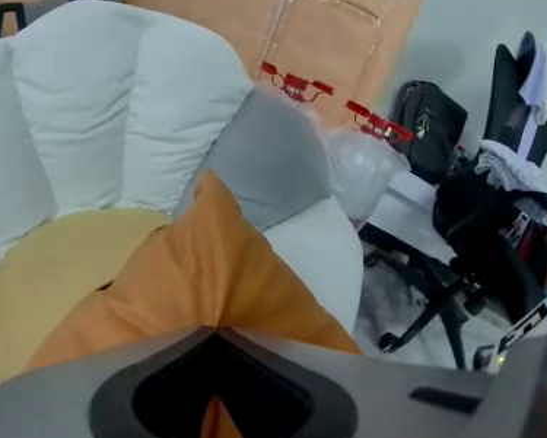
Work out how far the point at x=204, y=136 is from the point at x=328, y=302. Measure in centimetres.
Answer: about 35.9 centimeters
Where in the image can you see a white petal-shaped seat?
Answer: x=92, y=117
